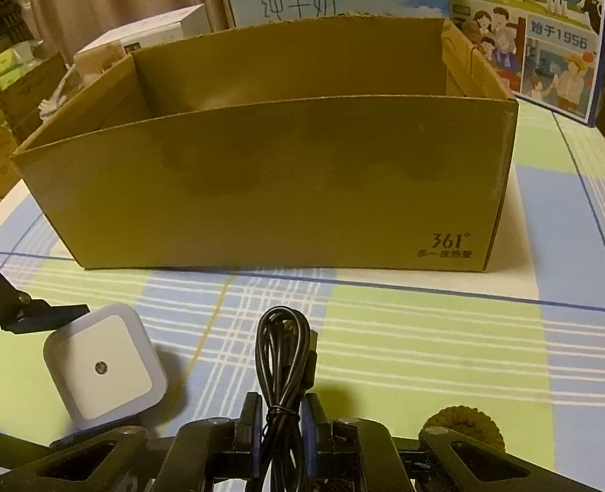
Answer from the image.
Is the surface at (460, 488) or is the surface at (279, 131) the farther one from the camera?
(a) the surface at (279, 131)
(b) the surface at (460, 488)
(a) the surface at (279, 131)
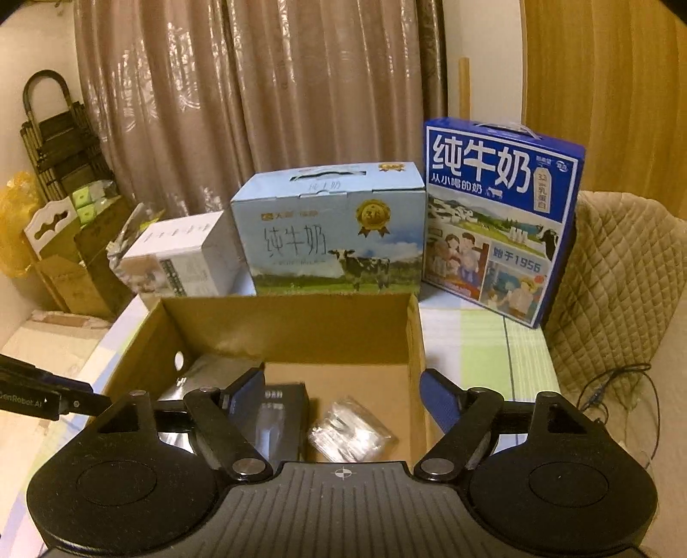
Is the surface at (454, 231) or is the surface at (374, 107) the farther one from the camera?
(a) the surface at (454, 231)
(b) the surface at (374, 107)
(b) the surface at (374, 107)
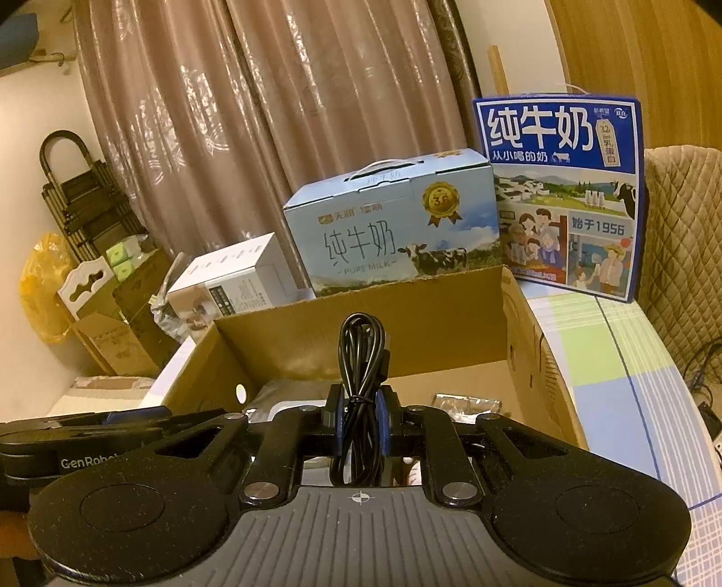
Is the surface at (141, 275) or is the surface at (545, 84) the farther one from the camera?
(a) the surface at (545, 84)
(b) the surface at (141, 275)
(b) the surface at (141, 275)
